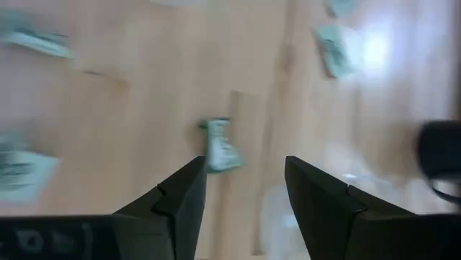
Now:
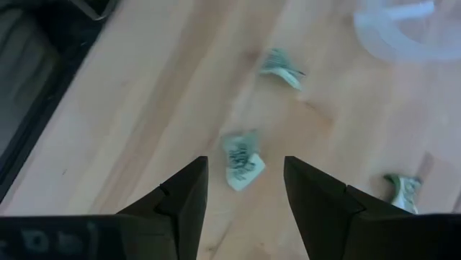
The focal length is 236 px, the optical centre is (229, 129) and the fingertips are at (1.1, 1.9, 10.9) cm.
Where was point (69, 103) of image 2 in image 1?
out of view
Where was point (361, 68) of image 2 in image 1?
[141, 16]
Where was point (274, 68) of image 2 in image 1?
[10, 35]
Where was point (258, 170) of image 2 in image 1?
[45, 168]
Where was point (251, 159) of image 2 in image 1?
[12, 159]
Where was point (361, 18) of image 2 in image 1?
out of view
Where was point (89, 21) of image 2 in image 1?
out of view
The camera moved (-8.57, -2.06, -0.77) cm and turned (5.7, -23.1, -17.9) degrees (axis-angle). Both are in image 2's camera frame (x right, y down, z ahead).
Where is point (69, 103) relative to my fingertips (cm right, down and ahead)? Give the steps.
Same point in image 1: out of view, so can't triangulate
Depth ~ 21.1 cm
Right of the camera ~ -14.5 cm
Down from the camera ~ -2.3 cm
From the fingertips = (right, down, depth) - fingertips = (-14.5, -2.3, 21.1) - (1.1, 1.9, 10.9) = (-15.6, -4.2, 10.2) cm
Is that point where the fingertips would close? no
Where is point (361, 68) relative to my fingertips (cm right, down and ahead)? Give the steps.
Same point in image 1: (141, 16)
Lens distortion: small
Corrected for the turn = (141, 16) rotated by (-5.7, 23.1, 17.9) degrees = (272, 41)
Shift in x = 272 - 361 = -89 px
Pixels from centre = 272 - 229 = 43 px
Depth = (focal length * move right - pixels from centre * move ahead) / shift = (236 * (-8.57) - 43 * (-0.77)) / (-89) = (-2022.52 - (-33.11)) / (-89) = -1989.41 / (-89) = 22.4 cm
Right of the camera ~ 12.8 cm
Down from the camera ~ -5.9 cm
From the fingertips = (right, down, depth) - fingertips = (12.8, -5.9, 22.4) - (1.1, 1.9, 10.9) = (11.7, -7.8, 11.5) cm
Is that point where the fingertips would close? no
